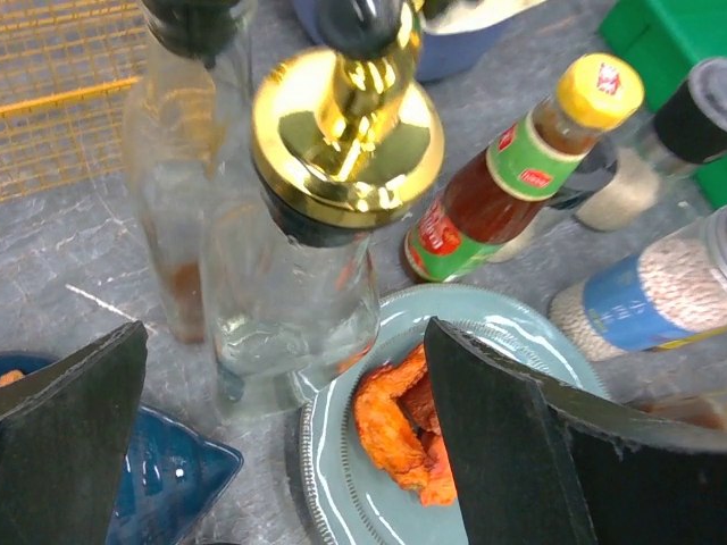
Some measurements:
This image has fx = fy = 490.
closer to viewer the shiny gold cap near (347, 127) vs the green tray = the shiny gold cap
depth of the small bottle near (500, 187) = 25.7 cm
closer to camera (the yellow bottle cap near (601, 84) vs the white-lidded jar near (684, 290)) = the yellow bottle cap
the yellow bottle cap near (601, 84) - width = 3.2 cm
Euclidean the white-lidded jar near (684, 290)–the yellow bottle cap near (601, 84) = 14.1 cm
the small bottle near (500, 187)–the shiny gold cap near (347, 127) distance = 20.6 cm
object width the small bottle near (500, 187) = 4.0 cm
